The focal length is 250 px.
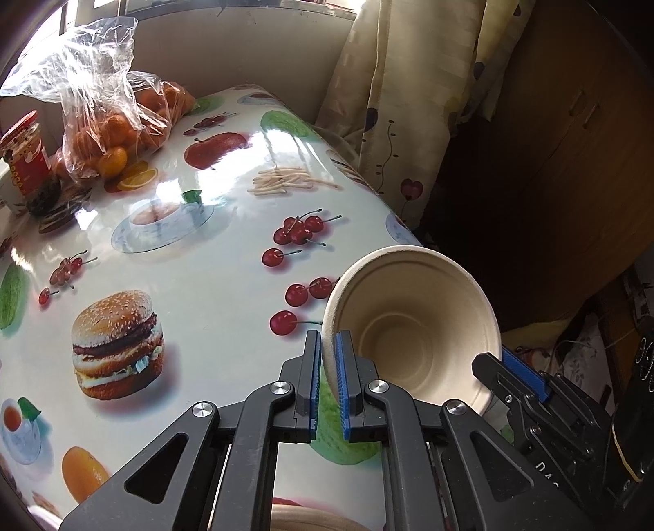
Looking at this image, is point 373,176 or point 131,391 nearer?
point 131,391

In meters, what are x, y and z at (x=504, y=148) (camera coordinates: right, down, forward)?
(0.550, -0.386, 0.552)

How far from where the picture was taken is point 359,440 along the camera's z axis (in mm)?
68

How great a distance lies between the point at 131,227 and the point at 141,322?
10.2cm

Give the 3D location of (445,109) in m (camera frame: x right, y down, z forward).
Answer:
(0.193, -0.265, 0.306)

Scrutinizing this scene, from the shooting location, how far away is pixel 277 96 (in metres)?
0.468

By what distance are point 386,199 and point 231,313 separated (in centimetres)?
35.9

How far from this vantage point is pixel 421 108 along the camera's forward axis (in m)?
0.317

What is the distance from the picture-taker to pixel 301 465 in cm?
13.1

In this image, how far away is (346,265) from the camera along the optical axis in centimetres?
21.6

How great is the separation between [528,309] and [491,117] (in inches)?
25.22

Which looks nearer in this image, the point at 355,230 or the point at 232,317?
the point at 232,317

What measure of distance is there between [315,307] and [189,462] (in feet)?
0.500

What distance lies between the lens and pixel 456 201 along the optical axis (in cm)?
76.1

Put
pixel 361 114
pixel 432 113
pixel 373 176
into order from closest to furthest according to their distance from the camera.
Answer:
pixel 432 113
pixel 373 176
pixel 361 114

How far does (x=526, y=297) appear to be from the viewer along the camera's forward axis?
0.643 meters

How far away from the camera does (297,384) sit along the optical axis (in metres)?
0.084

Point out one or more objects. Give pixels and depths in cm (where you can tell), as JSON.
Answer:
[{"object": "red jar", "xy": [25, 159]}, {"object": "beige paper bowl", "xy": [413, 335], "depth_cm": 18.5}, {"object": "printed tablecloth", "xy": [196, 278], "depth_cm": 18.1}]
